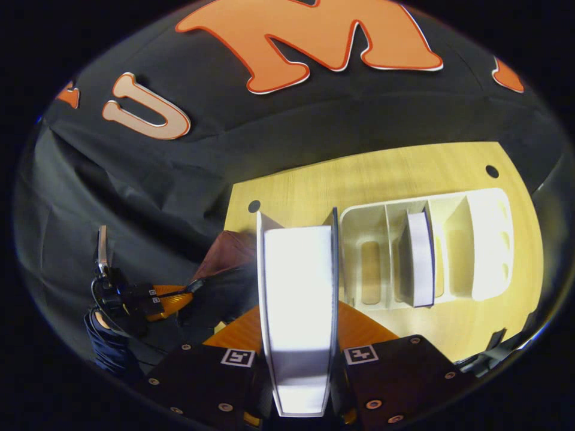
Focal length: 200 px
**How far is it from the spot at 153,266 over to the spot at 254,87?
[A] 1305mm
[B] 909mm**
[B] 909mm

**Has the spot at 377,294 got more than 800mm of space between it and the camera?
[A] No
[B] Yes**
[A] No

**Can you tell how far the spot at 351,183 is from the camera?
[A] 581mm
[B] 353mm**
[A] 581mm

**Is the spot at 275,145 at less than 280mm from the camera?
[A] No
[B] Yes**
[A] No

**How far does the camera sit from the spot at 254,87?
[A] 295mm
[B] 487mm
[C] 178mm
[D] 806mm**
[A] 295mm

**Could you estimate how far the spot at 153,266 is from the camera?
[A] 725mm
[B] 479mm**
[A] 725mm

